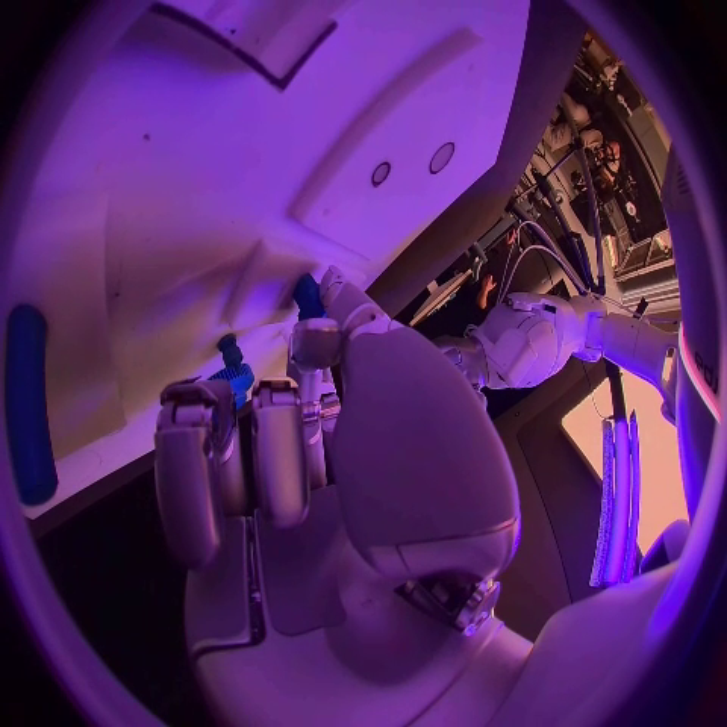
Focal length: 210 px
For the spot at pixel [455, 177] and the spot at pixel [187, 362], which is farther from the camera?
Answer:
the spot at pixel [455, 177]
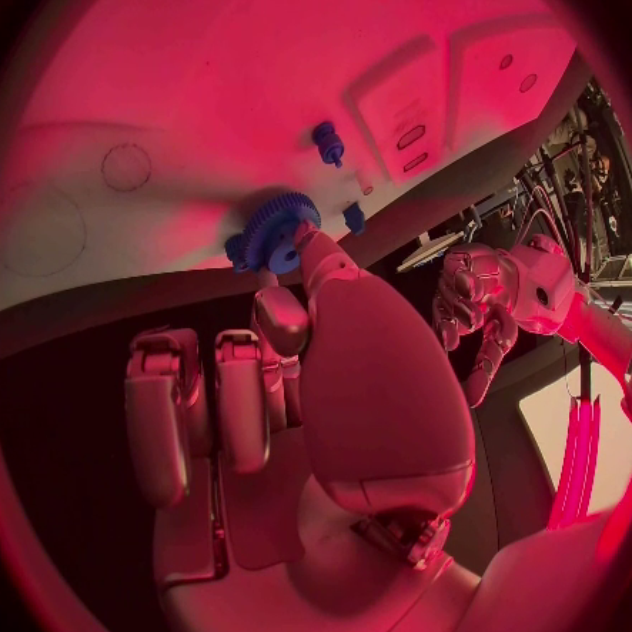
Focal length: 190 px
For the spot at pixel [365, 243] and the spot at pixel [337, 104], which is farther from the camera?
Answer:
the spot at pixel [365, 243]
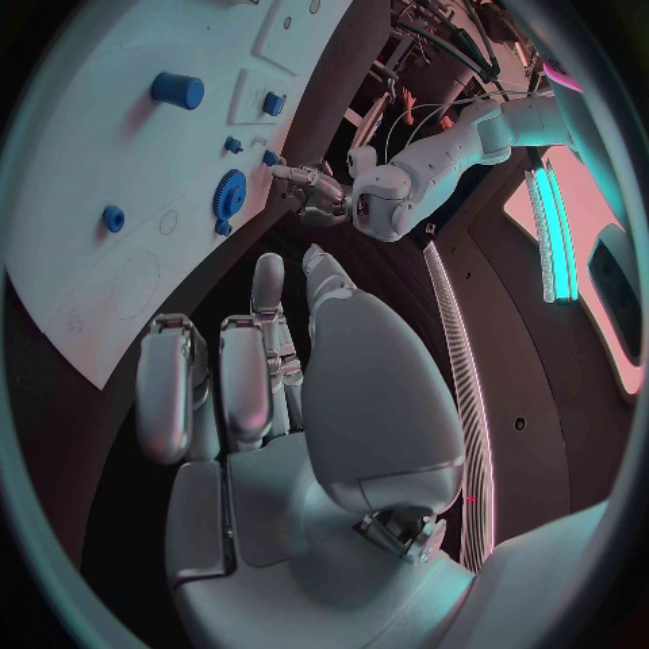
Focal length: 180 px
For the spot at pixel [433, 230] and the spot at pixel [265, 165], which is farther from the camera?
Answer:
the spot at pixel [433, 230]
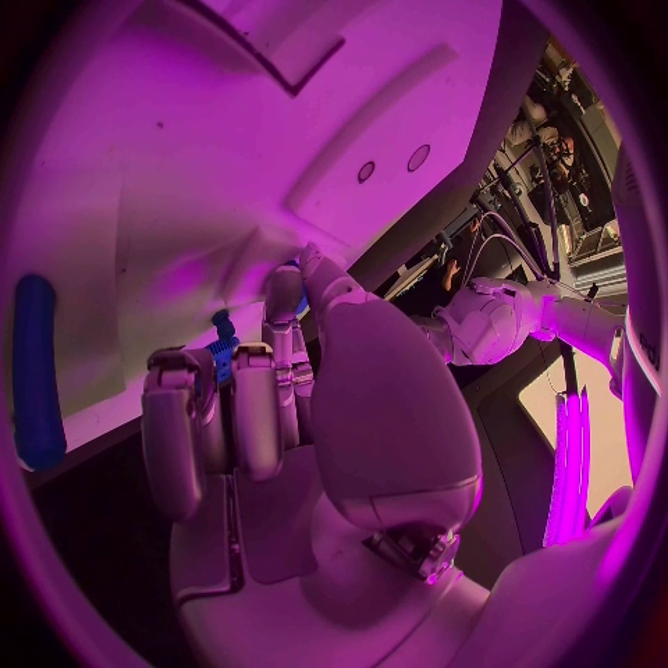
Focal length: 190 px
For the spot at pixel [219, 331] and the spot at pixel [219, 251], which is farther from the camera?
Answer:
the spot at pixel [219, 331]
